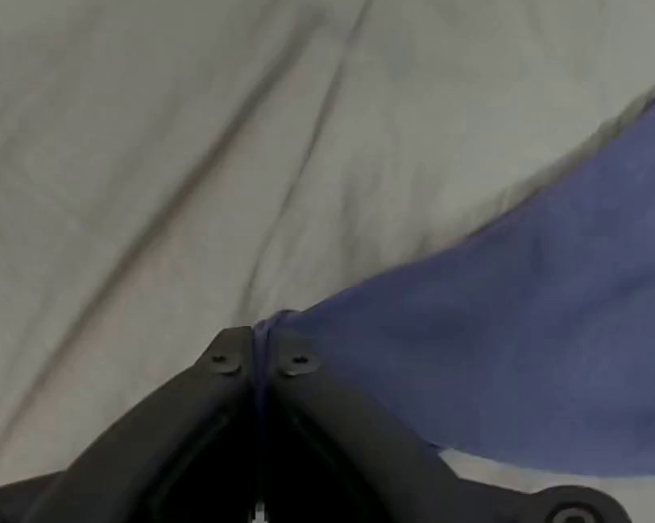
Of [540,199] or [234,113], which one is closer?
[234,113]

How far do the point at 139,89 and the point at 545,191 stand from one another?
19.0 cm

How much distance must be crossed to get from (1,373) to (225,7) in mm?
188

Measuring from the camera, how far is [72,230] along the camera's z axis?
0.153 meters

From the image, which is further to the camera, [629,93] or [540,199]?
[629,93]

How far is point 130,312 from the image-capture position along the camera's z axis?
153 mm

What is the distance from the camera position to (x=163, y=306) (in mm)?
156

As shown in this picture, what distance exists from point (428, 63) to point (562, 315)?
5.22 inches

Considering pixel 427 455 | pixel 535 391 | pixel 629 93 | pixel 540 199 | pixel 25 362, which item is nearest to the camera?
pixel 427 455

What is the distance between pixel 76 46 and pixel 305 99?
109 millimetres

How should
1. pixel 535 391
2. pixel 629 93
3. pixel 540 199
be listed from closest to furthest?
1. pixel 535 391
2. pixel 540 199
3. pixel 629 93

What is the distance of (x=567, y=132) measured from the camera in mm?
214

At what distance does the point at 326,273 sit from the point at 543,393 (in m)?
0.104

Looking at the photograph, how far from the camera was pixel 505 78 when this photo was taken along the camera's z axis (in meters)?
0.213

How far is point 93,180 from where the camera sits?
15.9cm

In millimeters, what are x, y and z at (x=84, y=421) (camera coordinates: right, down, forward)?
(-81, 61, 142)

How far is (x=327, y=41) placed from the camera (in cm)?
19.4

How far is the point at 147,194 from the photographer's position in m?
0.163

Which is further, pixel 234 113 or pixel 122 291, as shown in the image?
pixel 234 113

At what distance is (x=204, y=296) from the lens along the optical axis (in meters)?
0.160

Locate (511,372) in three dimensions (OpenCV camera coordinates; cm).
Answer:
(7.4, 4.8, 17.6)

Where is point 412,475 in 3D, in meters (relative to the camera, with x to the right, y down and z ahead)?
(0.014, 0.033, 0.067)

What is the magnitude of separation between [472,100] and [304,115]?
85 millimetres
